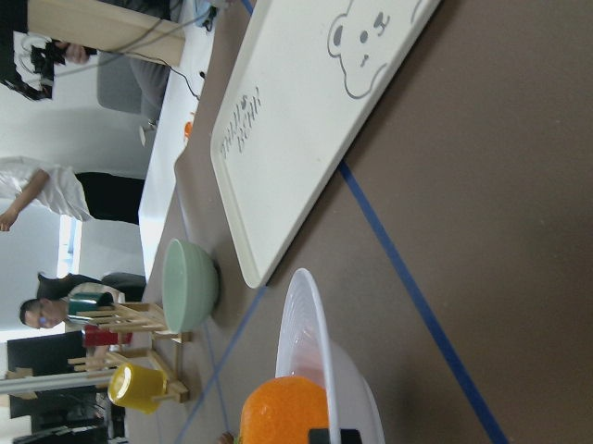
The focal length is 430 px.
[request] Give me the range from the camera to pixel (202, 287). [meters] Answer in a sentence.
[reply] Relative to the camera, pixel (202, 287) sits at a depth of 0.577 m.
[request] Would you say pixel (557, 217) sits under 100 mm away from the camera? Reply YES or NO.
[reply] NO.
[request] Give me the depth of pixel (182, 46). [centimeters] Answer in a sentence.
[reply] The distance from the camera to pixel (182, 46) is 127.5 cm.
